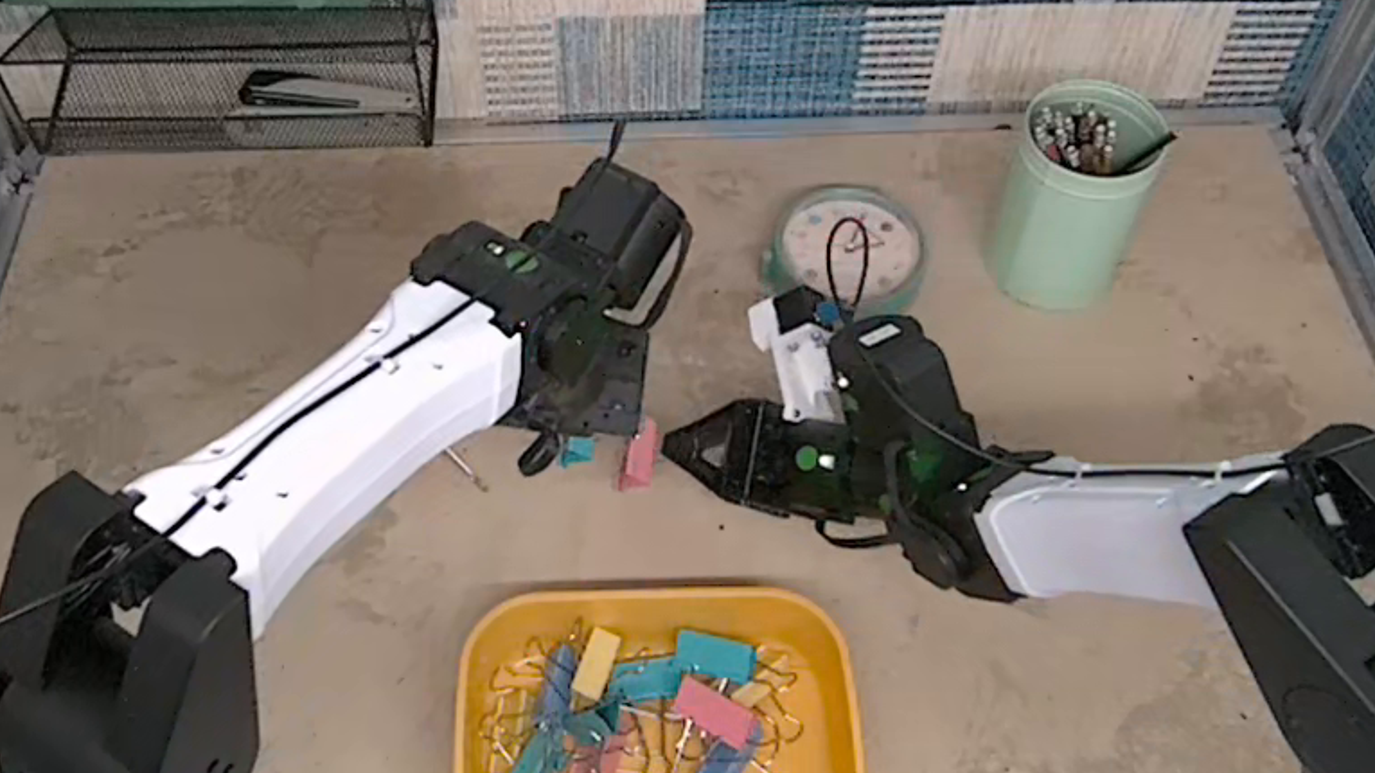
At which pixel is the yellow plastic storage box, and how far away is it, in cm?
(594, 727), 83.7 cm
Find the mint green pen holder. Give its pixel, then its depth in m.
(1063, 238), 1.053 m
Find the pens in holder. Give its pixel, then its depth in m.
(1084, 141), 0.977 m
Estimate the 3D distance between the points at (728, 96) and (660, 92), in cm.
6.4
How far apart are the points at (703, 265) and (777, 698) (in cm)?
37.7
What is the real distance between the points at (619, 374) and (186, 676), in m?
0.379
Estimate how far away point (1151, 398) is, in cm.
104.9
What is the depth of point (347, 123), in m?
1.093
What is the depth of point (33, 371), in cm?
107.9
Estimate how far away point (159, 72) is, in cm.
120.6
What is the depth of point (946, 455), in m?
0.779
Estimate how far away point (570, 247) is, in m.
0.696
